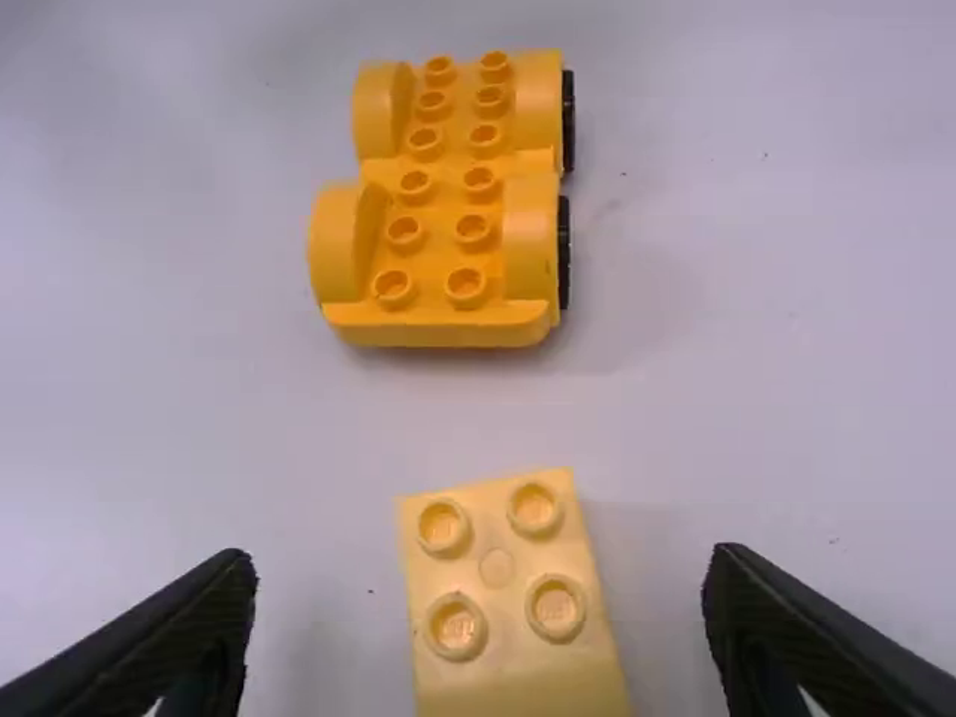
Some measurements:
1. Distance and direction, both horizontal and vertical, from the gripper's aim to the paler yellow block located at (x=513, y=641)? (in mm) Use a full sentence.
The lateral and vertical move bringing the gripper in line with the paler yellow block located at (x=513, y=641) is 4 millimeters right and 6 millimeters down.
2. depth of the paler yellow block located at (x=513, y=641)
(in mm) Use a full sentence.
From the lens, the paler yellow block located at (x=513, y=641) is about 91 millimeters away.
